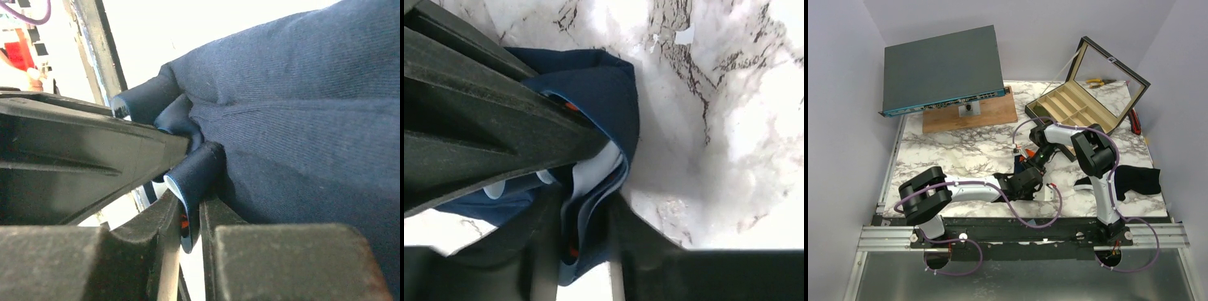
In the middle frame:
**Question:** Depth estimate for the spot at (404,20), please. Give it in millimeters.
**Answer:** 93 mm

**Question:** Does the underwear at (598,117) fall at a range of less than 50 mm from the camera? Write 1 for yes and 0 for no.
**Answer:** 0

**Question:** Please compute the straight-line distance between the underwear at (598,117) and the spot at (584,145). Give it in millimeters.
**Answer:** 18 mm

